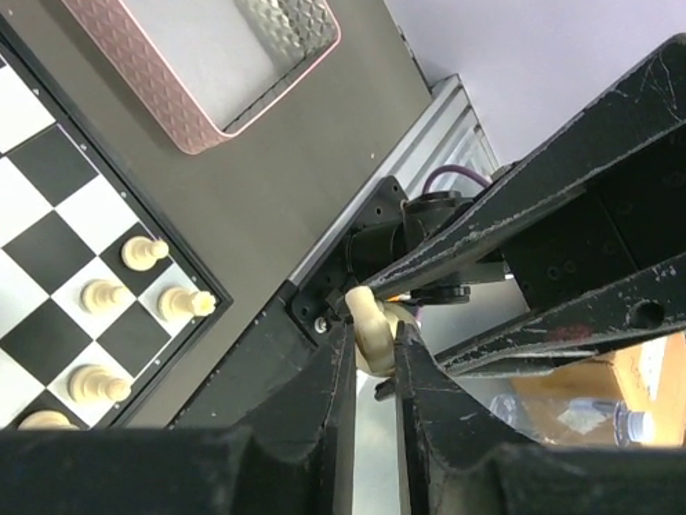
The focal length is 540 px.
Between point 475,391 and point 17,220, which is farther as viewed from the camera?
point 475,391

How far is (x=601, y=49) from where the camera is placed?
23.14 inches

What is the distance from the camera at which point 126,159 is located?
0.369m

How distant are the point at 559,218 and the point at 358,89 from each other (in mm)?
405

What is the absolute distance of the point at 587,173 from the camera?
5.88 inches

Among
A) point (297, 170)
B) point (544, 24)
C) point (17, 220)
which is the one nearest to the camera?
point (17, 220)

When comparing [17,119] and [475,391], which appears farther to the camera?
[475,391]

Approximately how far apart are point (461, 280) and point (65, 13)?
319mm

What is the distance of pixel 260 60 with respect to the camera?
0.459 m

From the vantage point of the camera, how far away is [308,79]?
50.2cm

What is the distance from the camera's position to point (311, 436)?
0.076 meters

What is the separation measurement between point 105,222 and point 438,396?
0.294 meters

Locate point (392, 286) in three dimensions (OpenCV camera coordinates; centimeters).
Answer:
(1.5, 0.9, 16.6)

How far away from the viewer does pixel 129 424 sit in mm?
350

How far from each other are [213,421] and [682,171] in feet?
1.126

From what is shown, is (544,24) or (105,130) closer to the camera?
(105,130)

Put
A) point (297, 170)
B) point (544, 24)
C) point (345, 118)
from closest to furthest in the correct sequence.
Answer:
point (297, 170) < point (345, 118) < point (544, 24)

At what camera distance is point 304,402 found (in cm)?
9.1

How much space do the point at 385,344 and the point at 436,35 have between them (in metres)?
0.608

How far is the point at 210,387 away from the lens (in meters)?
0.395

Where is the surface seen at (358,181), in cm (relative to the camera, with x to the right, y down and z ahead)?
(1.6, -7.5, 53.7)

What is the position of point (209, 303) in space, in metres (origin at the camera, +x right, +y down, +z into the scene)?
(-0.083, 0.028, 0.340)
